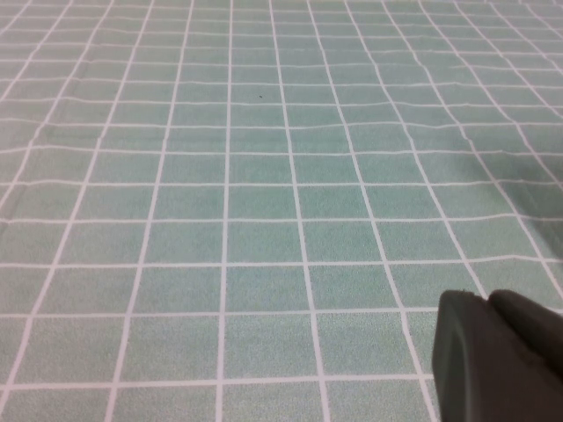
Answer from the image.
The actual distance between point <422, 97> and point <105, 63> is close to twenty-nine centimetres.
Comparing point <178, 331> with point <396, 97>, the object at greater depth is point <396, 97>.
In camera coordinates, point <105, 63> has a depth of fifty centimetres.
